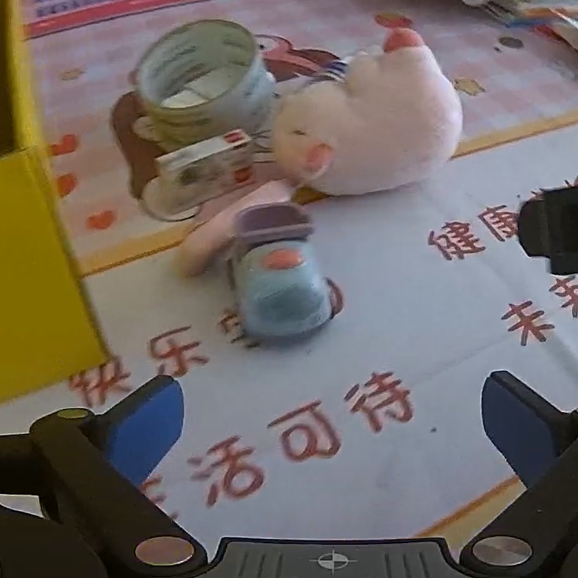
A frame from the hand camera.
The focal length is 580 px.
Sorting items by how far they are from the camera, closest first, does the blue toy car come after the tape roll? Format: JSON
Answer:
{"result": "no"}
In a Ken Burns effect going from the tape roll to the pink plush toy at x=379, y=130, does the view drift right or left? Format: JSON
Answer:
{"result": "right"}
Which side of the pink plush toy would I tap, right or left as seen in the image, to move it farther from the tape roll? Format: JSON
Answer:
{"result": "left"}
